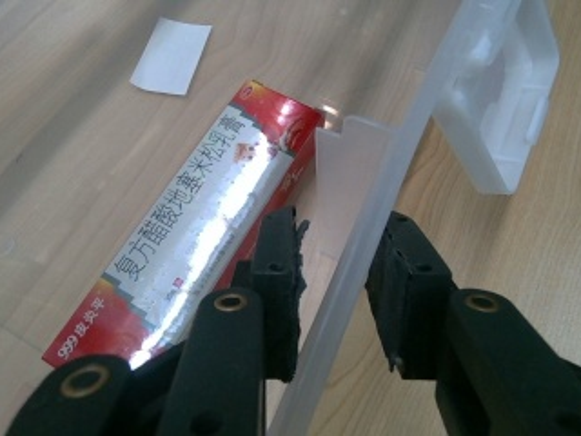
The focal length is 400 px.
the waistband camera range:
Can't see any waistband.
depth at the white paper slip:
23 centimetres.
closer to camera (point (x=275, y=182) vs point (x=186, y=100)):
Point (x=275, y=182).
